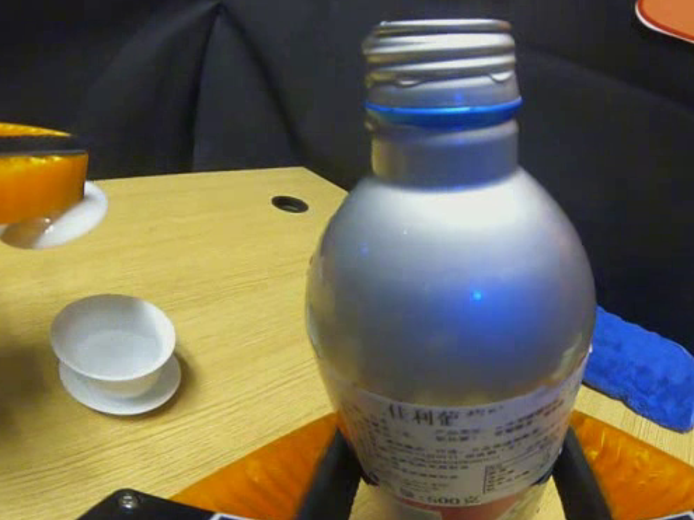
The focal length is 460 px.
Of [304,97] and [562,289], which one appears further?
[304,97]

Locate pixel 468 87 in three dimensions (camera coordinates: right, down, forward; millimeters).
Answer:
(18, -31, 64)

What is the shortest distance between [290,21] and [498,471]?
702 millimetres

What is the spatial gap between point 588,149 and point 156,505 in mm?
432

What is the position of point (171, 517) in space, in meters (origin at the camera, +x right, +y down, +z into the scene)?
(-0.043, 0.064, 0.080)

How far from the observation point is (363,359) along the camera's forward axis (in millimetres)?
79

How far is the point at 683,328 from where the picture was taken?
35.1 cm

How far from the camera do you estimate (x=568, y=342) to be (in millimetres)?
74

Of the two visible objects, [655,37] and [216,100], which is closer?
[655,37]

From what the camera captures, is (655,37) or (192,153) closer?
(655,37)

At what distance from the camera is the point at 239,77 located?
0.69 meters

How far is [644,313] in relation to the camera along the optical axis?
0.38m

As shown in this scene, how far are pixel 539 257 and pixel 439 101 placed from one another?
3.4cm

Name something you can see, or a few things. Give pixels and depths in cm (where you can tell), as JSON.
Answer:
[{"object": "uncapped silver metal water bottle", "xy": [447, 268]}, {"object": "pale wooden desk", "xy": [209, 268], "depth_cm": 46.3}]

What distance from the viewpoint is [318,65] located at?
60.3cm

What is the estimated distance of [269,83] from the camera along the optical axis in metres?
0.68

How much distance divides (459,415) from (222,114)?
773 mm

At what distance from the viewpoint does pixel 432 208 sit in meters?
0.07
